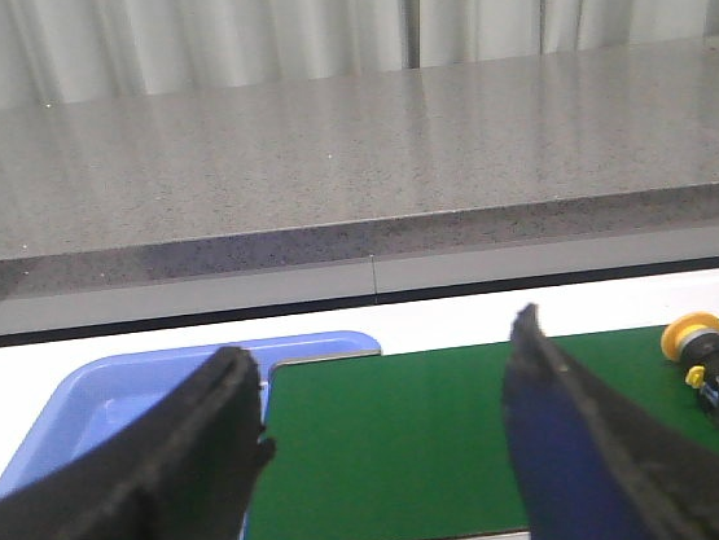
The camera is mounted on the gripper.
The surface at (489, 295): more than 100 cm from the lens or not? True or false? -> false
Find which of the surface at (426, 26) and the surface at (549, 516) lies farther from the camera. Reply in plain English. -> In terms of distance to the camera, between the surface at (426, 26) and the surface at (549, 516) the larger belongs to the surface at (426, 26).
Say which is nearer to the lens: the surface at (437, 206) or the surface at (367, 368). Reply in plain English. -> From the camera's viewpoint, the closer of the surface at (437, 206) and the surface at (367, 368) is the surface at (367, 368).
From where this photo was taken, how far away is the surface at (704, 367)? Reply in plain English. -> The surface at (704, 367) has a depth from the camera of 37.0 cm.
